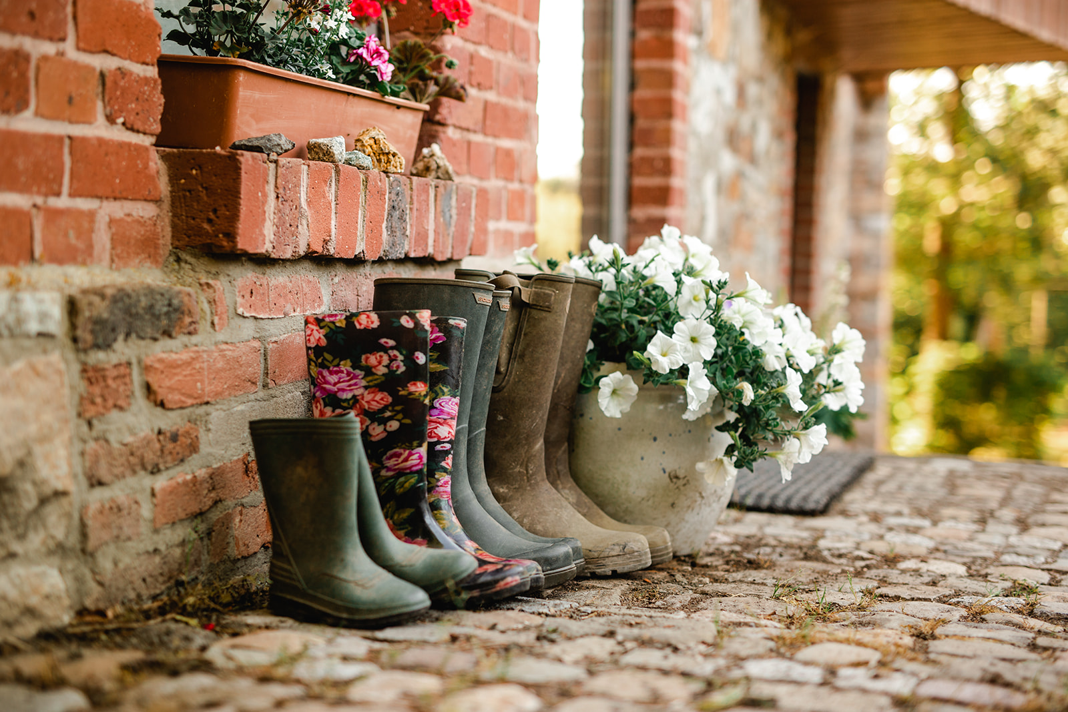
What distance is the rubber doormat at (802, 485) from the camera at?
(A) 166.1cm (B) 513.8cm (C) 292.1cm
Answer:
C
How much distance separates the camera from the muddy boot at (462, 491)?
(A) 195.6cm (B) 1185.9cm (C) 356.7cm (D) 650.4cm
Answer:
A
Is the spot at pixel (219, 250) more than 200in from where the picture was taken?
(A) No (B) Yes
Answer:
A
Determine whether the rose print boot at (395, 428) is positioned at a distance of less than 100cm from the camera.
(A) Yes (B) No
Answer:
B
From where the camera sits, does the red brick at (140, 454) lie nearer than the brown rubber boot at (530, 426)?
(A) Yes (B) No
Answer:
A
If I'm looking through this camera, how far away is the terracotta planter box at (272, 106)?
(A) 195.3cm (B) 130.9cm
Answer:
A
